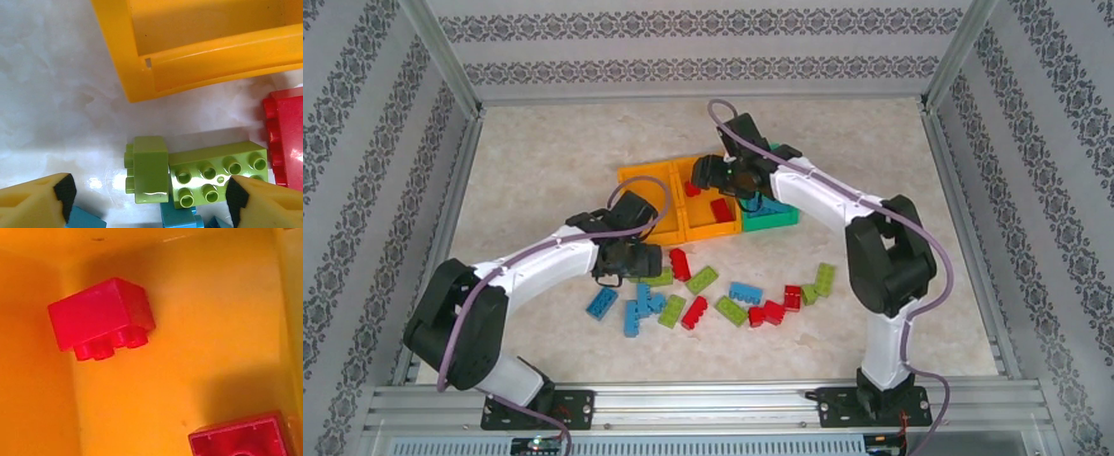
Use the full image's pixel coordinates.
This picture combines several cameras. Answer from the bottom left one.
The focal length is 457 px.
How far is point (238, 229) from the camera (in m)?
0.182
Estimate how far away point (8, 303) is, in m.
0.177
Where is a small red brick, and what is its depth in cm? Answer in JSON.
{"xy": [103, 318], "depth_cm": 17.2}
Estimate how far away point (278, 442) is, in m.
0.154
